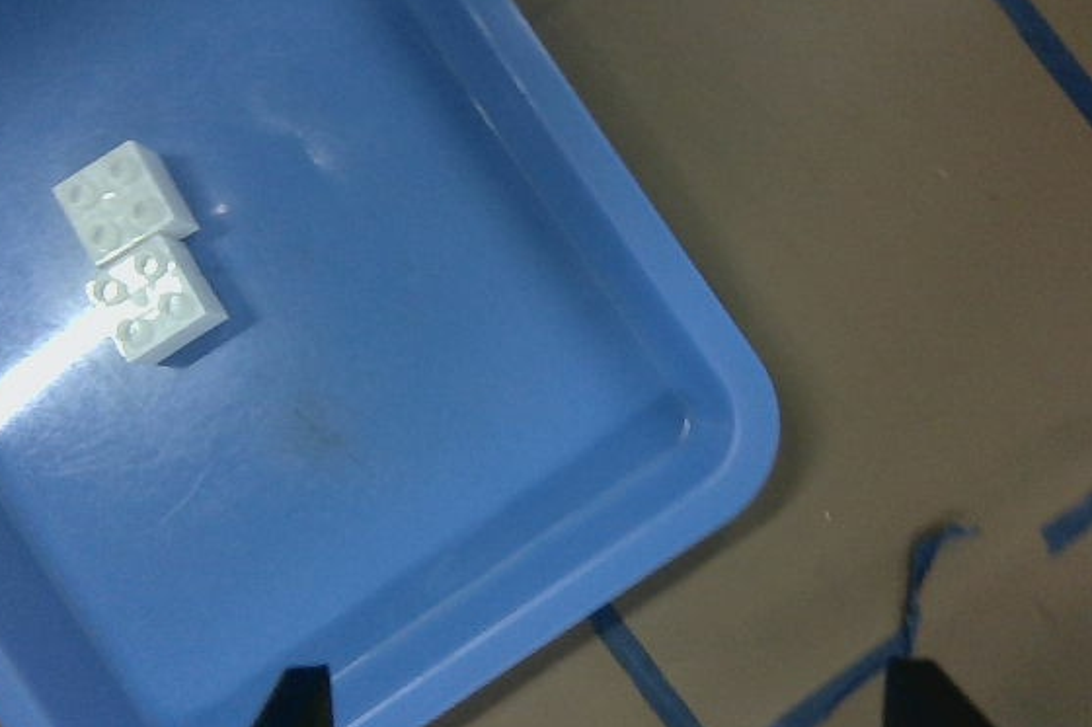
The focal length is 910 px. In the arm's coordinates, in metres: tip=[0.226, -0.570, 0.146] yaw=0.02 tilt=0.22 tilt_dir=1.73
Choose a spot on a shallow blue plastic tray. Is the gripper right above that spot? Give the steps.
Shallow blue plastic tray: at (474, 404)
Going straight down, the gripper lands at: (590, 583)
Offset right in the image ~ -0.038 m
Offset up in the image ~ 0.058 m
Image right, in the arm's axes = (cos(yaw), sin(yaw)) = (cos(0.02), sin(0.02)) = (1.000, 0.020)
Image up, in the arm's axes = (-sin(yaw), cos(yaw)) = (-0.020, 1.000)
Move = offset right * image right + offset up * image up = -0.038 * (1.000, 0.020) + 0.058 * (-0.020, 1.000) = (-0.039, 0.057) m
New position = tip + move = (0.226, -0.570) + (-0.039, 0.057) = (0.187, -0.513) m
Distance to move = sqrt((-0.039)**2 + 0.057**2) = 0.069 m
Lined up (within 0.02 m)? 0.069 >= 0.02, so no
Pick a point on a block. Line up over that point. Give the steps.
Block: at (123, 199)
Going straight down, the gripper lands at: (590, 583)
Offset right in the image ~ -0.151 m
Offset up in the image ~ 0.128 m
Image right, in the arm's axes = (cos(yaw), sin(yaw)) = (cos(0.02), sin(0.02)) = (1.000, 0.020)
Image up, in the arm's axes = (-sin(yaw), cos(yaw)) = (-0.020, 1.000)
Move = offset right * image right + offset up * image up = -0.151 * (1.000, 0.020) + 0.128 * (-0.020, 1.000) = (-0.154, 0.125) m
New position = tip + move = (0.226, -0.570) + (-0.154, 0.125) = (0.072, -0.445) m
Distance to move = sqrt((-0.154)**2 + 0.125**2) = 0.198 m
Lined up already (within 0.02 m)? 0.198 >= 0.02, so no
